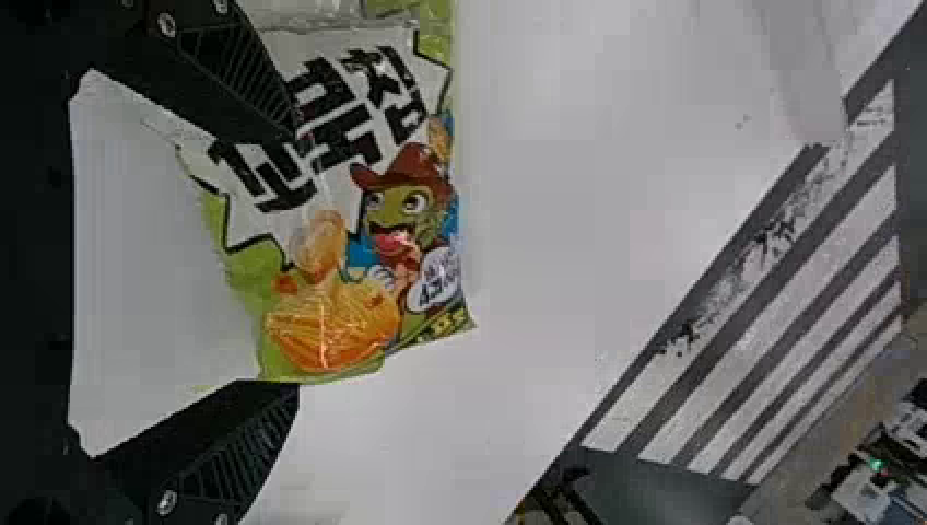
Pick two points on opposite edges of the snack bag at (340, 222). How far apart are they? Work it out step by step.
Physical span ~ 20.5 cm
Edge pixels: (305, 34), (369, 371)
Span in pixels = sqrt((369 - 305)**2 + (371 - 34)**2) = 343 px
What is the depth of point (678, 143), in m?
0.445
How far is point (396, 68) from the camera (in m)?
0.244
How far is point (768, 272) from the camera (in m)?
2.537
